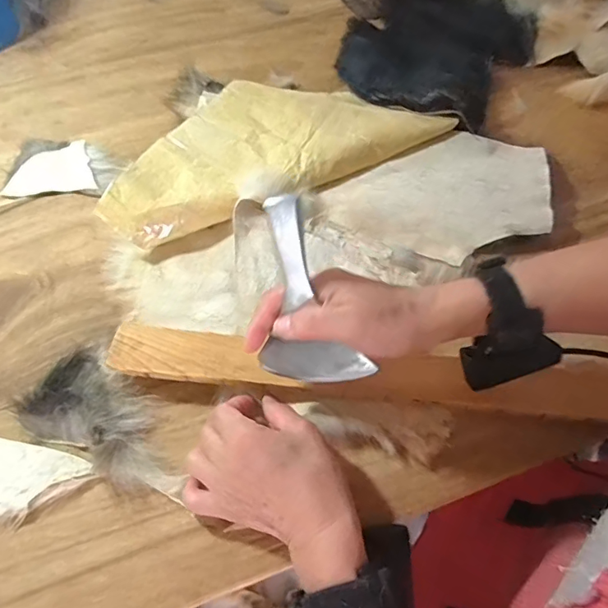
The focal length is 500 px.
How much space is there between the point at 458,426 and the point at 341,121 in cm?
34.2

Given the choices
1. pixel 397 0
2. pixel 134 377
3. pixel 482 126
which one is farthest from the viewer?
pixel 397 0

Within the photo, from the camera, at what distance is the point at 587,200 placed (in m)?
0.527

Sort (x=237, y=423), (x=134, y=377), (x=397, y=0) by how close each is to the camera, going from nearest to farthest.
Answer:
(x=237, y=423)
(x=134, y=377)
(x=397, y=0)

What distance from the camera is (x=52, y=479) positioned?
405mm

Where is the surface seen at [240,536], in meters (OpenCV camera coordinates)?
(-0.050, 0.182, 0.394)

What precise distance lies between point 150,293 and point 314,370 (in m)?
0.190

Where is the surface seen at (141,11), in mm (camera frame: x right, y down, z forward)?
(-214, -386, 664)

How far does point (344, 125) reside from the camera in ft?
1.788

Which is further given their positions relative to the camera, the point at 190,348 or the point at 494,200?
the point at 494,200

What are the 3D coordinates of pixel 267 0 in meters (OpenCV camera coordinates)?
(-0.049, -0.408, 0.675)

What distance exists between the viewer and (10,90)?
23.62 inches

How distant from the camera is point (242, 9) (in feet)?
2.185

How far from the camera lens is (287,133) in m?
0.537

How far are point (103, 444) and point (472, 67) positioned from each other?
0.563m

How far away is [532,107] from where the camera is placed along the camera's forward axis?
0.586 m

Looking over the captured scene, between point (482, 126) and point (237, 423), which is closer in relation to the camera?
point (237, 423)

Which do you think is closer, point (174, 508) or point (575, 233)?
point (174, 508)

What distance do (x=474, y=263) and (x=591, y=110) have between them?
0.265 meters

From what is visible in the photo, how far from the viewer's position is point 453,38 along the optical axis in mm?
610

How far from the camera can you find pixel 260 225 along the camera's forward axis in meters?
0.474

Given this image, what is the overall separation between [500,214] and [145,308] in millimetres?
352

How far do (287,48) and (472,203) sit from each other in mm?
319
